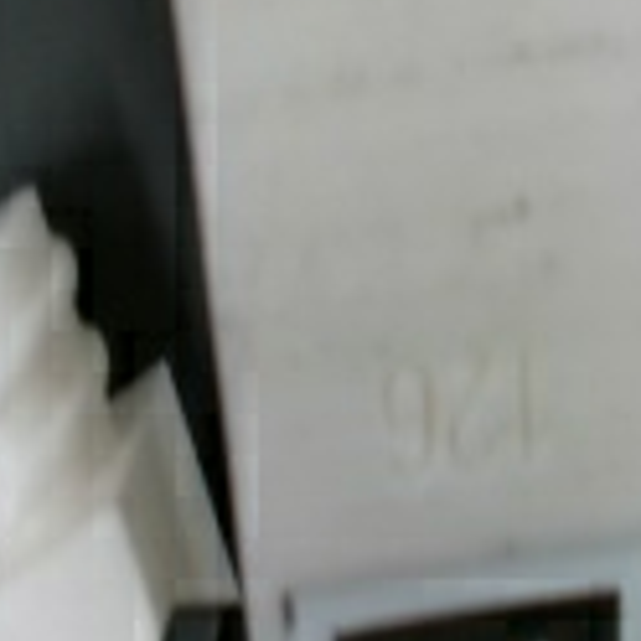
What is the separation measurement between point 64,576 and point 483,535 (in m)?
0.08

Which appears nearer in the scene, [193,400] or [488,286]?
[488,286]

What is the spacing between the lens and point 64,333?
133 millimetres

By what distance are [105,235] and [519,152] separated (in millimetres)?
107

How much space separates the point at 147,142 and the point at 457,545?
0.10 meters

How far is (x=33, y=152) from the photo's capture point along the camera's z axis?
145mm

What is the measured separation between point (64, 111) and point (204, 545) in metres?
0.05

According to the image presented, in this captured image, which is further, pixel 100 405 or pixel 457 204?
pixel 100 405

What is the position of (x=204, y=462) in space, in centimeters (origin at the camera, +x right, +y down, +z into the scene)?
(-2.1, 1.5, 15.5)

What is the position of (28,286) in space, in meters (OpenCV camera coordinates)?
(-0.043, -0.003, 0.130)

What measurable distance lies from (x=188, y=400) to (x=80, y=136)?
32 mm

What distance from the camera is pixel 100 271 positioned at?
14.9cm

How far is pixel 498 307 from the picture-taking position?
0.06 meters

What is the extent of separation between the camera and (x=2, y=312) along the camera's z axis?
5.04 inches

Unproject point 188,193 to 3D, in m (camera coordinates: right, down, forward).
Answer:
(-0.023, -0.012, 0.145)

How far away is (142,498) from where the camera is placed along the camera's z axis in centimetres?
13.3

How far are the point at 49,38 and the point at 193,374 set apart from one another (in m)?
0.04

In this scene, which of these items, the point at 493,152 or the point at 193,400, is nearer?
the point at 493,152

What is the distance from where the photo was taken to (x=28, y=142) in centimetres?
14.5

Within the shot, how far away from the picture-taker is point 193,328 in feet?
0.49

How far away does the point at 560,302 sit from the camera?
0.184ft
